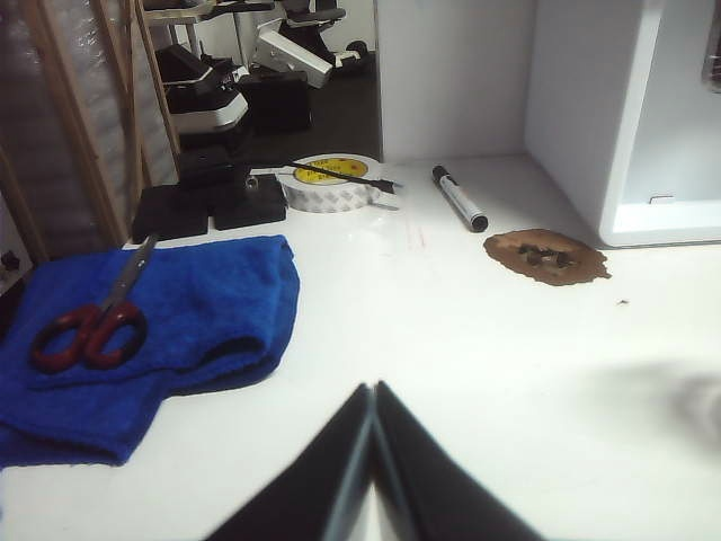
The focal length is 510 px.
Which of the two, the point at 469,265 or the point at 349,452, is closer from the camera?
the point at 349,452

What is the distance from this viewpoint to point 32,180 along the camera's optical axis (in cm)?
180.4

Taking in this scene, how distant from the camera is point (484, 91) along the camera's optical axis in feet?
2.04

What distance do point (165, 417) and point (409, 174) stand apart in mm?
409

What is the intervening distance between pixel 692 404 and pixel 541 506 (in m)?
0.12

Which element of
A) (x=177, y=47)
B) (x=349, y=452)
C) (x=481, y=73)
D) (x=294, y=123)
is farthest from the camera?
(x=294, y=123)

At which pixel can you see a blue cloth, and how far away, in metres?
[168, 306], 0.376 metres

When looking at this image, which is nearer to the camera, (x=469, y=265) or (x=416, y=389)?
(x=416, y=389)

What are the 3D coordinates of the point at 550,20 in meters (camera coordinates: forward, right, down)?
(0.539, 0.188, -0.264)

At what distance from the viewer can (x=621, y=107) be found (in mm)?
386

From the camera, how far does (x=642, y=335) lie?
0.34 m

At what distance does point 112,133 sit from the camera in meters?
1.77

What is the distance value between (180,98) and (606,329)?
8.634 ft

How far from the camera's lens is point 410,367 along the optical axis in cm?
33.5

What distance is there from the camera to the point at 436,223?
50.5 centimetres

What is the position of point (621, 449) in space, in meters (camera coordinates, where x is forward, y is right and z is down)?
(0.272, 0.133, 0.094)

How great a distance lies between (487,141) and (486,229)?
21.7cm

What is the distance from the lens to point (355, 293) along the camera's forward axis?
1.349ft
